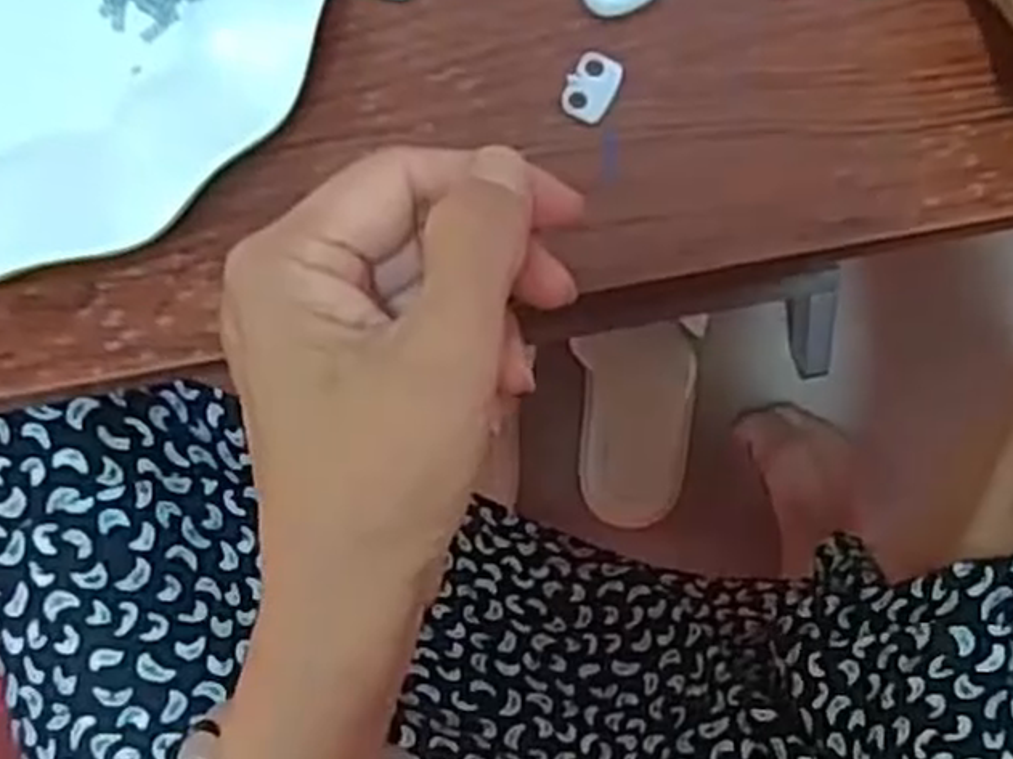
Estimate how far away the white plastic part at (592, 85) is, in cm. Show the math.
Opposite edges: (607, 55), (574, 121)
Real span ≈ 2.0 cm
Span in the image = sqrt((607 - 574)^2 + (121 - 55)^2) = 74 px
Focal length ≈ 1160 px
Depth = focal length * real span / span in the image = 1160 * 2.0 / 74 = 31.4 cm
